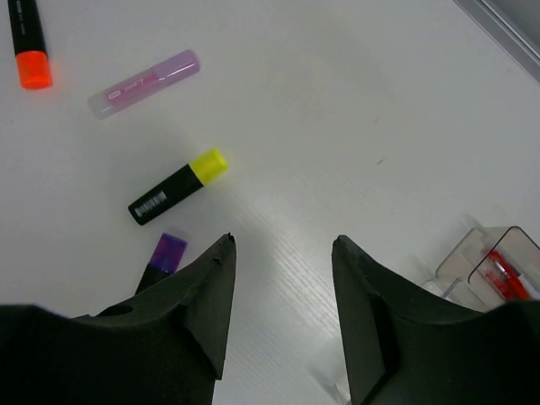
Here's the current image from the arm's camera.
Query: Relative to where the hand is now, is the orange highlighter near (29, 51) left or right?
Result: left
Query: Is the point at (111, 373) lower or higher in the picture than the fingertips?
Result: lower
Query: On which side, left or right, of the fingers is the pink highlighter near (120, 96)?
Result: left
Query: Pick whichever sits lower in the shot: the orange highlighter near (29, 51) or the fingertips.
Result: the fingertips
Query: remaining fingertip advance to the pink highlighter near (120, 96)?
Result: 226mm
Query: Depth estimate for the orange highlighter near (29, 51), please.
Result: 347mm
